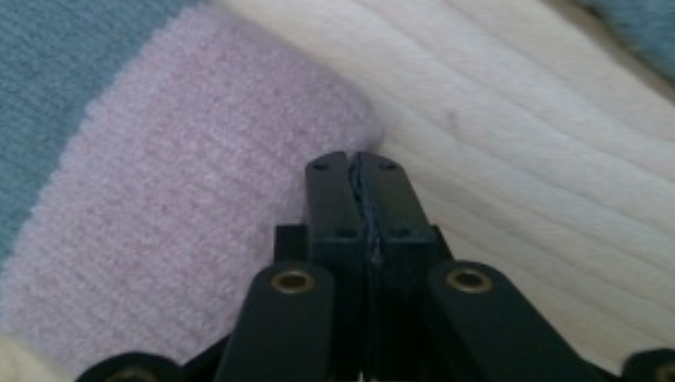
- Estimate the real-world distance between the surface at (109, 154) and the surface at (188, 200). [m] Just the number.
= 0.024
- What's the camera's distance to the surface at (188, 200), in m? Just the number.
= 0.117
- depth from camera for the surface at (10, 313)
[m] Just the number.
= 0.117
- How far away does the surface at (82, 159) sit from the point where this was shot, in m? Just the number.
= 0.121
- Give the depth of the surface at (584, 215) relative to the camera. [m] Just the number.
= 0.119
- The surface at (584, 215) to the surface at (431, 27), how far, in m? Just the number.
= 0.055
- I'm trying to tell which is farther from the camera, the surface at (147, 296) or the surface at (109, 154).
= surface at (109, 154)
